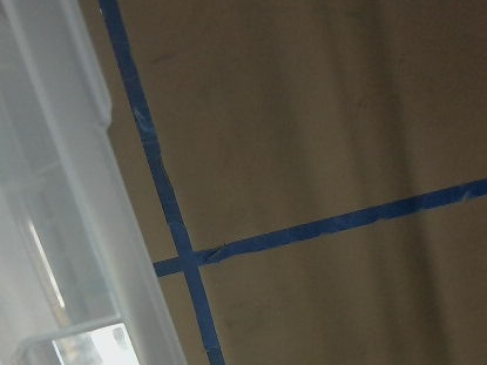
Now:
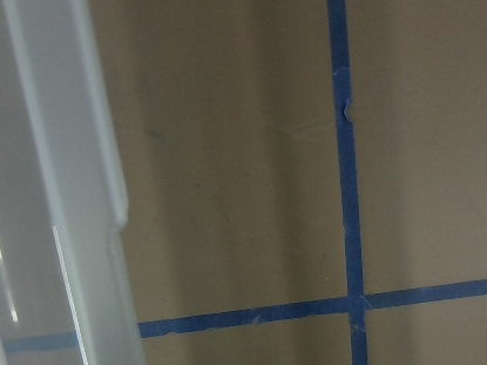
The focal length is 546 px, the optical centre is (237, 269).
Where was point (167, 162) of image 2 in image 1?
[369, 43]
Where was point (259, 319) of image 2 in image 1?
[469, 195]
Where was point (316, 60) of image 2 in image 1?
out of view
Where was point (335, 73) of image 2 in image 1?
out of view
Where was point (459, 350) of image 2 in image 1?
out of view
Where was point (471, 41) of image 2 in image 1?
out of view
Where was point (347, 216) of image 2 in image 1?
out of view
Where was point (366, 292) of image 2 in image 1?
out of view
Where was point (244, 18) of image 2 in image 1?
out of view
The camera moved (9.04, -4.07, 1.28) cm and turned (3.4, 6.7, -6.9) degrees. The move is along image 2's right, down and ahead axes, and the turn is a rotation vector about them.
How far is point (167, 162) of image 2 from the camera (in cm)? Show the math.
Same point in image 1: (369, 43)
Lens distortion: small
Without the rotation = (369, 43) rotated by (-3.4, -6.7, 6.9) degrees = (324, 98)
Parallax in x = 324 - 167 = 157 px
Pixels from centre = 324 - 237 = 87 px
Depth = (focal length * move right - pixels from centre * move ahead) / parallax = (546 * 9.04 - 87 * 1.28) / 157 = (4935.84 - 111.36) / 157 = 4824.48 / 157 = 30.7 cm
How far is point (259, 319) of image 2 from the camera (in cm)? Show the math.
Same point in image 1: (469, 195)
Lens distortion: small
Without the rotation = (469, 195) rotated by (-3.4, -6.7, 6.9) degrees = (401, 253)
Parallax in x = 401 - 259 = 142 px
Pixels from centre = 401 - 237 = 164 px
Depth = (focal length * move right - pixels from centre * move ahead) / parallax = (546 * 9.04 - 164 * 1.28) / 142 = (4935.84 - 209.92) / 142 = 4725.92 / 142 = 33.3 cm
